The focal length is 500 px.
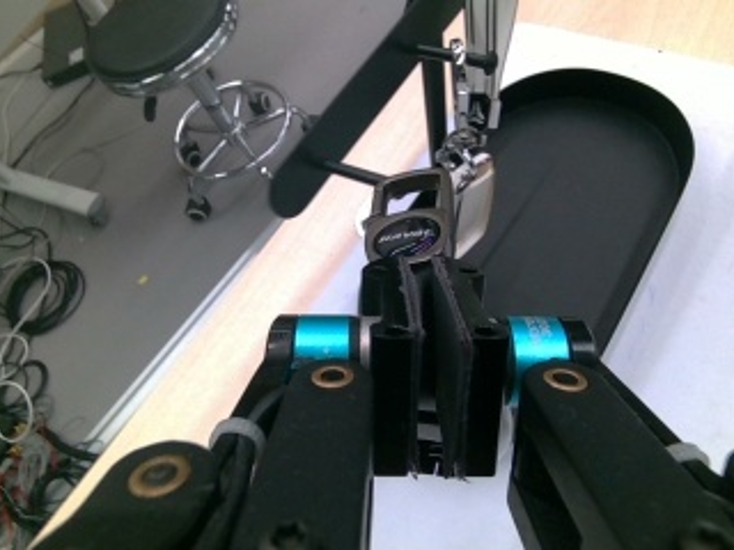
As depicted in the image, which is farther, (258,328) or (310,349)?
(258,328)

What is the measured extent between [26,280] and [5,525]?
611mm

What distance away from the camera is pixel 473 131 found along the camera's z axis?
0.238m

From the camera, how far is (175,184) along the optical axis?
1.360 meters

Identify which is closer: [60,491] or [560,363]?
[560,363]

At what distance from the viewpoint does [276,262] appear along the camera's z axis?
0.417 meters

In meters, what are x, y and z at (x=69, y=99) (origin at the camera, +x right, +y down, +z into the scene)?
(-1.005, -0.594, 1.667)

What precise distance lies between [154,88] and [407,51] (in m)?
0.837

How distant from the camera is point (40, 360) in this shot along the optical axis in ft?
3.938

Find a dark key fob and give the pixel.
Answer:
[404,232]

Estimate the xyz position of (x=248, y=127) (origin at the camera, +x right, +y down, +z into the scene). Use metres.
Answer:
(-0.297, -0.372, 1.245)

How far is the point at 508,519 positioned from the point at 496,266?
0.160 m

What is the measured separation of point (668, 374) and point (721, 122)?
0.202 m

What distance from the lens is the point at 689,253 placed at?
32.3 centimetres

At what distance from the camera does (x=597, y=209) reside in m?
0.352

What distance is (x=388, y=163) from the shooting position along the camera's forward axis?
43.1 centimetres

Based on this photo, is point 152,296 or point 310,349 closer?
point 310,349

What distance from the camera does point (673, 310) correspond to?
0.309m
